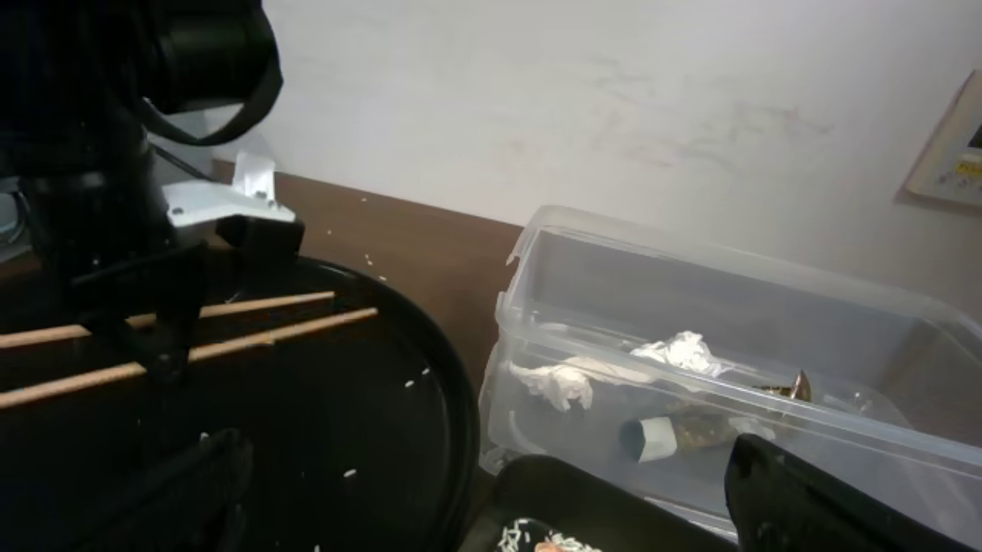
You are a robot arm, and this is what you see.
The chopstick @ (128,370) is positioned to the gripper's left.
In this image, the depth of the chopstick @ (128,370) is roughly 12.3 inches.
